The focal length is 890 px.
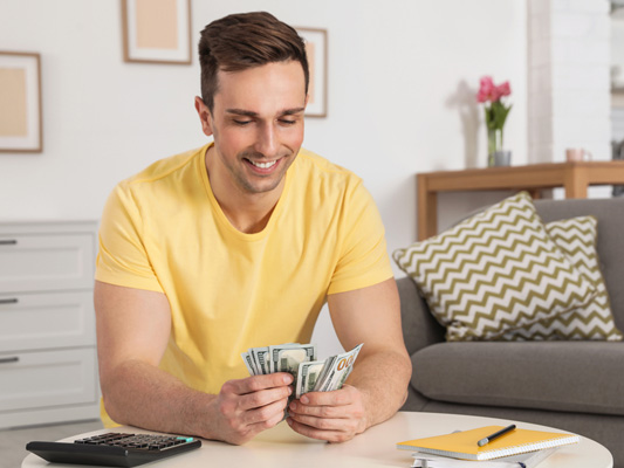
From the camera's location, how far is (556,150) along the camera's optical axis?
516 cm

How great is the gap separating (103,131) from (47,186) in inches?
15.1

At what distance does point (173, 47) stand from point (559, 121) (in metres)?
2.24

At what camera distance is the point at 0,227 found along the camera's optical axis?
12.4ft

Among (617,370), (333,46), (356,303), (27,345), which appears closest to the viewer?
(356,303)

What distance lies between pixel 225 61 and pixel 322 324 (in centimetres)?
332

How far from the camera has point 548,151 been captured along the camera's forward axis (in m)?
5.18

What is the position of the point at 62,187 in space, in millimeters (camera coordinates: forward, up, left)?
(4297, 223, 1204)

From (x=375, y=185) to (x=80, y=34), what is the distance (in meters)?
1.77

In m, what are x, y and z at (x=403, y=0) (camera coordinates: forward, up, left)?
(5.06, 1.32, -0.52)

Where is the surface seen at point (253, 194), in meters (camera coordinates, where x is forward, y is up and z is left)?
(1.67, 0.07, 0.11)

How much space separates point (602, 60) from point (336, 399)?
4.43m

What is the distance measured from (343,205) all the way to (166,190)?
35 centimetres

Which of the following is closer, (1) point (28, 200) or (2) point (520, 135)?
(1) point (28, 200)

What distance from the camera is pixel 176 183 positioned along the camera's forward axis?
1.72 m

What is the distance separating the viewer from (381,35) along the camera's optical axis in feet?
16.4

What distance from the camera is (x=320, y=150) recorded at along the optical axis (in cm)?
485

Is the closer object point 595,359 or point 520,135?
point 595,359

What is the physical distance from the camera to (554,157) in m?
5.16

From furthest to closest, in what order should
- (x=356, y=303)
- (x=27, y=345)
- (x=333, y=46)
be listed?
(x=333, y=46), (x=27, y=345), (x=356, y=303)

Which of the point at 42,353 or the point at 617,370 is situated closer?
the point at 617,370

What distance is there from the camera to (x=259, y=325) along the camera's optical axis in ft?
5.67

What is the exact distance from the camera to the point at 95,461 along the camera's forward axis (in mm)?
1185
